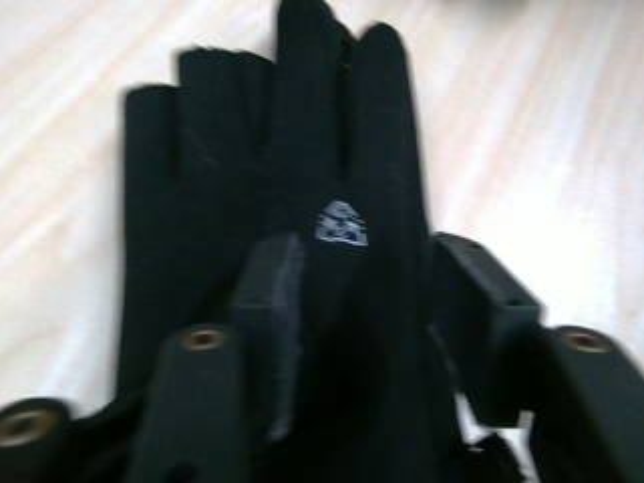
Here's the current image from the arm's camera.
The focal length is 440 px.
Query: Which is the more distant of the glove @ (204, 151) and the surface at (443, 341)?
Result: the glove @ (204, 151)
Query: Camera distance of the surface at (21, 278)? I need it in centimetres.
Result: about 14.4 cm
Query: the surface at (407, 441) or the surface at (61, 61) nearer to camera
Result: the surface at (407, 441)
